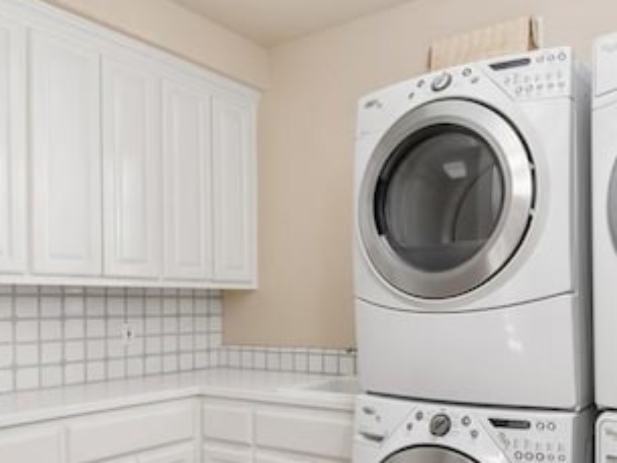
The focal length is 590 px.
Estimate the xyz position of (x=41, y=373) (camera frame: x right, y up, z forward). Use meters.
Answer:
(-1.10, -0.61, 2.67)

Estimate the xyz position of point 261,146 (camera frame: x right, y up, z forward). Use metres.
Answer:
(-0.22, 0.43, 3.32)

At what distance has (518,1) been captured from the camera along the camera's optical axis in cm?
243

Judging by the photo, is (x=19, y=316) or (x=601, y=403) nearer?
(x=601, y=403)

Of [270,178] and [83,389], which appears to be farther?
[270,178]

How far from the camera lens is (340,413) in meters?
2.11

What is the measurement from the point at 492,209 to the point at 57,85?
1806 mm

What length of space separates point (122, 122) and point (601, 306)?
2.13 meters

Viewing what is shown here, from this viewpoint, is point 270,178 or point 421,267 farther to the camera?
point 270,178

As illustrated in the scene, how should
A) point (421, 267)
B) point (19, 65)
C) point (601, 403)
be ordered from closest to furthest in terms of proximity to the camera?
point (601, 403) < point (421, 267) < point (19, 65)

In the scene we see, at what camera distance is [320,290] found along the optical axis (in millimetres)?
2972

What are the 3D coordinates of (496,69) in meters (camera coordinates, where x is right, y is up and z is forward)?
(0.50, 0.42, 1.56)

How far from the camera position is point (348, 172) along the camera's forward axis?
9.63 ft

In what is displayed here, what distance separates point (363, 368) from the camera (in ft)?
5.83

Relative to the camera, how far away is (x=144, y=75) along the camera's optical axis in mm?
2847

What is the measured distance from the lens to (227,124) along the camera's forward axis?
3188mm

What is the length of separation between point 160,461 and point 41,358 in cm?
70

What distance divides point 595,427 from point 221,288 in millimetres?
2159

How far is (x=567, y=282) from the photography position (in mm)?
1354

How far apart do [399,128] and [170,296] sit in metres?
1.88

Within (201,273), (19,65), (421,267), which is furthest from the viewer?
(201,273)

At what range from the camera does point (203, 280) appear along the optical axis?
117 inches

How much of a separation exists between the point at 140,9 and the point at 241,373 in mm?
1713
